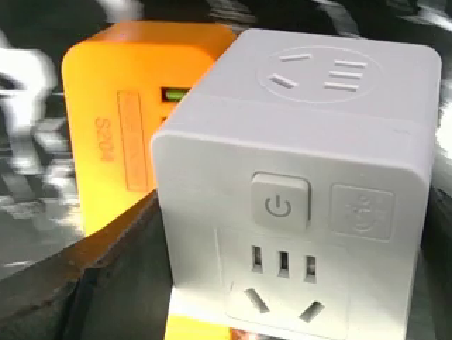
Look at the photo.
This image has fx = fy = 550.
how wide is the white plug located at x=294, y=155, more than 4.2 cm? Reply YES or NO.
YES
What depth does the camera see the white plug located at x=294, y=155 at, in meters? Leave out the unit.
0.106
